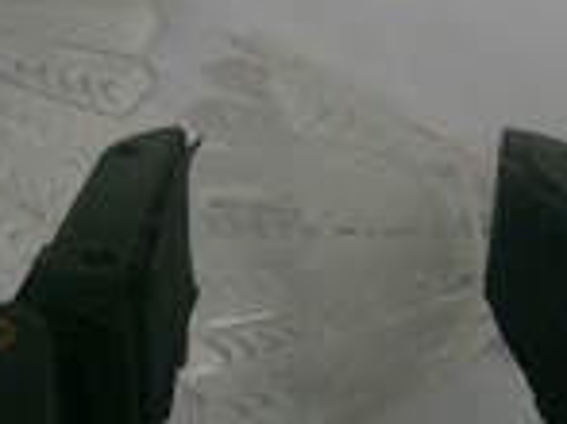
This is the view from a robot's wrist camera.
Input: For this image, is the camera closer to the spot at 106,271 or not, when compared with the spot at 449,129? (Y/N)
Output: Y.
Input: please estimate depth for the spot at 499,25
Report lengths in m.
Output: 0.173 metres.
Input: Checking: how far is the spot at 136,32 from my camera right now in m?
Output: 0.159 metres.
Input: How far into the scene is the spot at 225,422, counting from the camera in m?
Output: 0.146 metres.
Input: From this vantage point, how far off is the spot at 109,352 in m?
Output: 0.073 metres.
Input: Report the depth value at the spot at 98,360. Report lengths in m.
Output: 0.074 metres.
